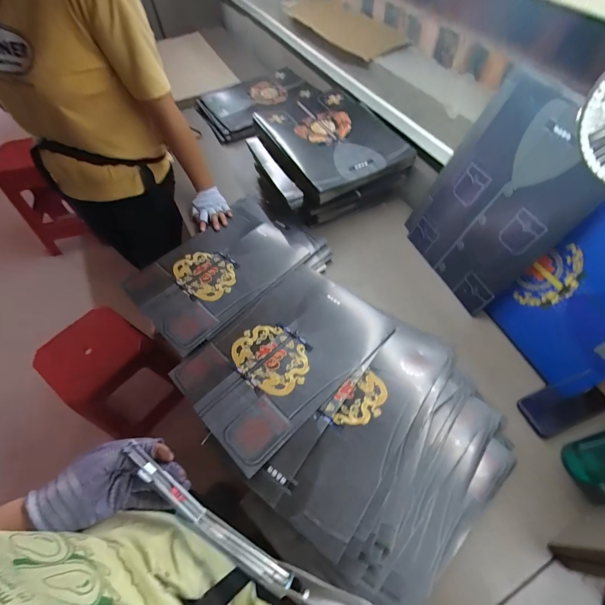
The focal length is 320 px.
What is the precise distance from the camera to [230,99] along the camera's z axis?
52.51 inches

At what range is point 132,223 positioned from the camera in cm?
104.7

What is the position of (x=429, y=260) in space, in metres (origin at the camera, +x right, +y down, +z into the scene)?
(0.343, -0.111, 0.848)

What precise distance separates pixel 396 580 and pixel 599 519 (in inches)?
13.01

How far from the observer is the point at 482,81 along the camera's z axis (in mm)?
828

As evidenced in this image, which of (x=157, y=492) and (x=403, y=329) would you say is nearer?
(x=157, y=492)

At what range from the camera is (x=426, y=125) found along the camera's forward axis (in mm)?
786

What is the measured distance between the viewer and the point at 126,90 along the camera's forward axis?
0.782 metres

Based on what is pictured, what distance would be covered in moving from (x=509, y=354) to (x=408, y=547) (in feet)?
1.466

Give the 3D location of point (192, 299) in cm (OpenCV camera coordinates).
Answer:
(-25.8, -0.5, 75.7)

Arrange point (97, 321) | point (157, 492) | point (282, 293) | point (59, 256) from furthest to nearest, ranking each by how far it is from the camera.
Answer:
point (59, 256) → point (97, 321) → point (282, 293) → point (157, 492)

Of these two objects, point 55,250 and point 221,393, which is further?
point 55,250

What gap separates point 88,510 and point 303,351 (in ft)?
1.296

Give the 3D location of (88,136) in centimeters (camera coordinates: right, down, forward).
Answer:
(-50.2, -39.0, 78.0)

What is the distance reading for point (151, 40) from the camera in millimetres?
757

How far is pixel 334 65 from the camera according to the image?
3.671ft

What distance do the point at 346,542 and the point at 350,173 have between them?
78.2 cm

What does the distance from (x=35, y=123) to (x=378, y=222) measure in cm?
88.2

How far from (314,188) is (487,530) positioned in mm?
794

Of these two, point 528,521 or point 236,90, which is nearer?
point 528,521

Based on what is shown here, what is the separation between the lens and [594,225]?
54.1cm

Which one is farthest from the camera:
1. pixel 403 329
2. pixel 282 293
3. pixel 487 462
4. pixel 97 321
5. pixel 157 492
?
pixel 97 321

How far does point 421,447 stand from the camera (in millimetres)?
541
